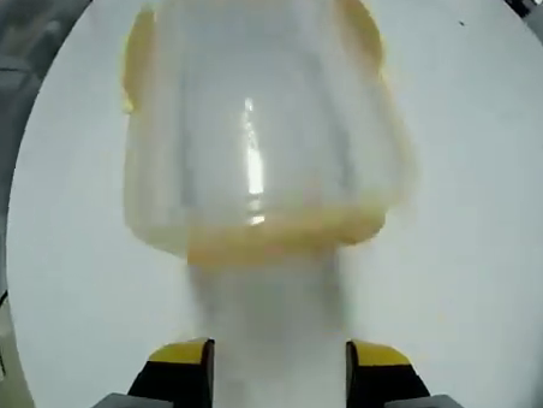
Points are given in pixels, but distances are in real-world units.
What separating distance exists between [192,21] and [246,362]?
293 millimetres

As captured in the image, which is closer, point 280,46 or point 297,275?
point 297,275

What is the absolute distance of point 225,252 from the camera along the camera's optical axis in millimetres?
142

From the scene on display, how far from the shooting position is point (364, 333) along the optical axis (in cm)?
13.0

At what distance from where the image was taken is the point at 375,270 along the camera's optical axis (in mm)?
140

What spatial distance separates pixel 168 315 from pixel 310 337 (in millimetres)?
85

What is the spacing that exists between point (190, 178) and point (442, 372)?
8.69 inches

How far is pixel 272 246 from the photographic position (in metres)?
0.144

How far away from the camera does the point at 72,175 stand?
15.6 cm

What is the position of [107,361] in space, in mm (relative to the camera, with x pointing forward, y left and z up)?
(121, 114, -103)

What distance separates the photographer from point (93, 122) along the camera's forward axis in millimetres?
168

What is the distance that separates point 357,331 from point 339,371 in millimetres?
27

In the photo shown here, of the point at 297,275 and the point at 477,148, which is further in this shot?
the point at 477,148

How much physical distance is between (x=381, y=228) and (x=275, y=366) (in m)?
0.105

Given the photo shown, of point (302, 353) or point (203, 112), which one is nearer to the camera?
point (302, 353)

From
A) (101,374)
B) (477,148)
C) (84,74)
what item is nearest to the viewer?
(101,374)

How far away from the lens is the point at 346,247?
14.4 centimetres

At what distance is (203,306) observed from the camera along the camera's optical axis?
13.4 cm

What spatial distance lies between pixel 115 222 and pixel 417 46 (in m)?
0.314

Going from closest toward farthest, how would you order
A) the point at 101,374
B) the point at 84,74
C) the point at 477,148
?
the point at 101,374, the point at 477,148, the point at 84,74

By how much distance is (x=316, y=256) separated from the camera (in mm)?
142

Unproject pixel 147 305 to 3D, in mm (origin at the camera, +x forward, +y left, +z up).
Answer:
(133, 77, -60)

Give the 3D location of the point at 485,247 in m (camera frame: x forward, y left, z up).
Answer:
(0.144, -0.167, -0.028)
